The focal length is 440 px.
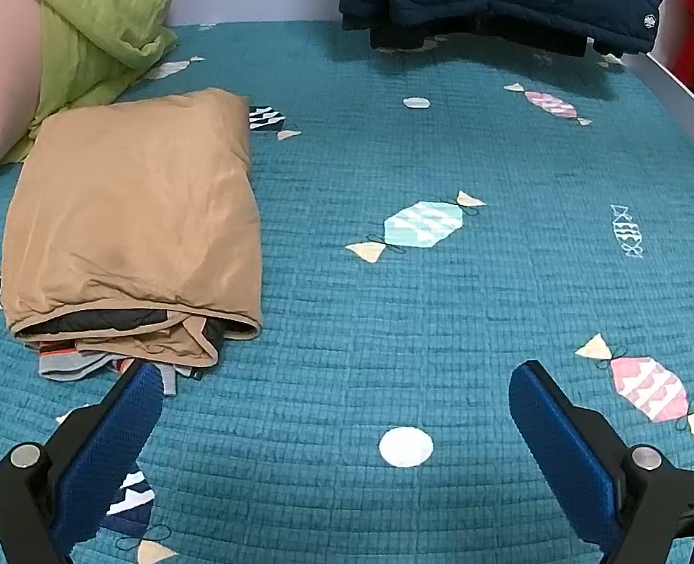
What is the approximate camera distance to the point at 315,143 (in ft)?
1.933

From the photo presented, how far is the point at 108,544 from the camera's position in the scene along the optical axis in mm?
267

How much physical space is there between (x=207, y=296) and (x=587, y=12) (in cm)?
69.6

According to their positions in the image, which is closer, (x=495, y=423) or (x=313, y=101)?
(x=495, y=423)

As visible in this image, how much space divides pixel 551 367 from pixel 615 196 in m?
0.307

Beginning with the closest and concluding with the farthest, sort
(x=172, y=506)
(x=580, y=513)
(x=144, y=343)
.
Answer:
(x=580, y=513)
(x=172, y=506)
(x=144, y=343)

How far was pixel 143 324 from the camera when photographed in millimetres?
318

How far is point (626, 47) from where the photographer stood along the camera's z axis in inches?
21.80

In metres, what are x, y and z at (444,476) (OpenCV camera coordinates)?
(0.076, 0.154, 0.319)

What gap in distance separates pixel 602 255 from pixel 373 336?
11.61 inches

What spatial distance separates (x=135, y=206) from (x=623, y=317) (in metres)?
0.493

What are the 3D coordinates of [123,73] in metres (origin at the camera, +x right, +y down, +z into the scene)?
(-0.419, -0.380, 0.679)

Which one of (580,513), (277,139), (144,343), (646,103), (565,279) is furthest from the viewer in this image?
(646,103)

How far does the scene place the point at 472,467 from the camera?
1.055 feet

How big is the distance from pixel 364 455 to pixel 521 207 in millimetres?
354

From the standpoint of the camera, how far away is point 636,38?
0.532 m

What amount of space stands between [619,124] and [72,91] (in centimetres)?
95.3

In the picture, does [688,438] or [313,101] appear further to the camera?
[313,101]

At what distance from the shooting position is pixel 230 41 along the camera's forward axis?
0.831 metres

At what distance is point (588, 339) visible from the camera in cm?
39.3

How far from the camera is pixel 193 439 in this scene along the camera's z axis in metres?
0.334

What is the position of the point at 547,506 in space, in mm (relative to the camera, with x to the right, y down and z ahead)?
(160, 184, 296)

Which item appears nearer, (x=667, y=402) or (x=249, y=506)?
(x=249, y=506)
